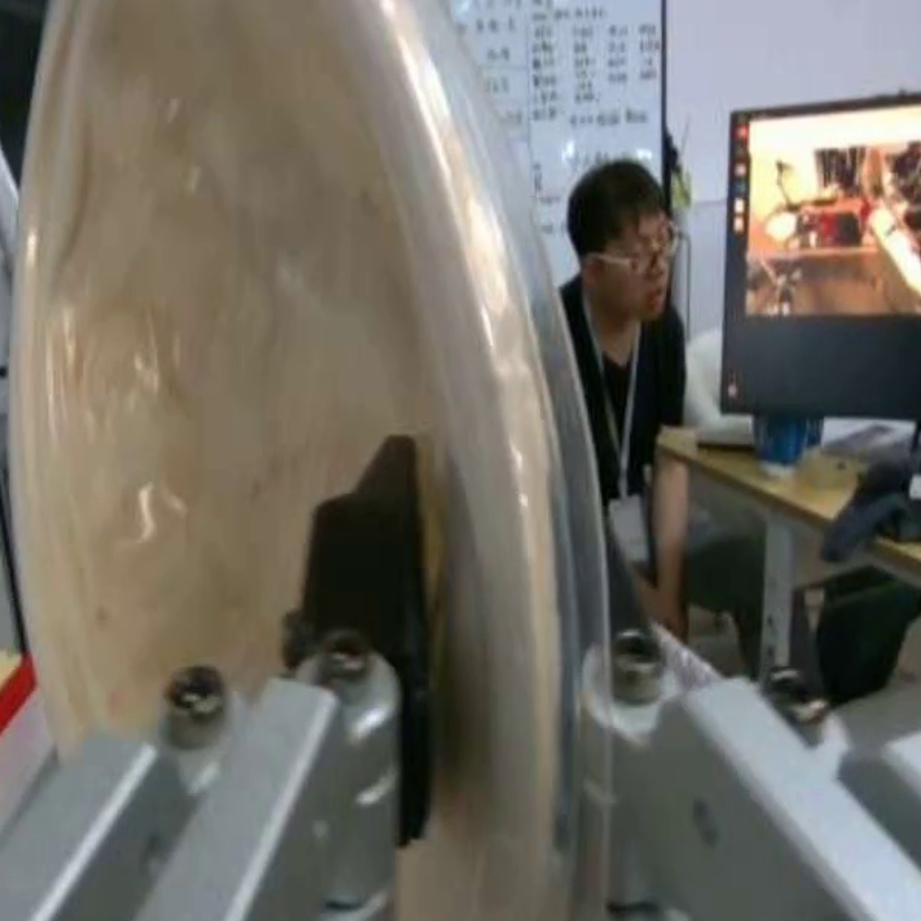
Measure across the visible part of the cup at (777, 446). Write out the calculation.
Actual span ≈ 9.8 cm
Opposite edges: (756, 446), (813, 446)
Span in pixels = 813 − 756 = 57 px
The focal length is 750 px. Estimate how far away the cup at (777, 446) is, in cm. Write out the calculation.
Distance from the camera = focal length × actual span ÷ span in pixels = 750 × 9.8 ÷ 57 = 128.9 cm
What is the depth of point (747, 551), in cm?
129.9
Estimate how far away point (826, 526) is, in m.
1.116
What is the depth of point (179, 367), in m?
0.188
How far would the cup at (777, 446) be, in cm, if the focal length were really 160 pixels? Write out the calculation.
Distance from the camera = focal length × actual span ÷ span in pixels = 160 × 9.8 ÷ 57 = 27.5 cm
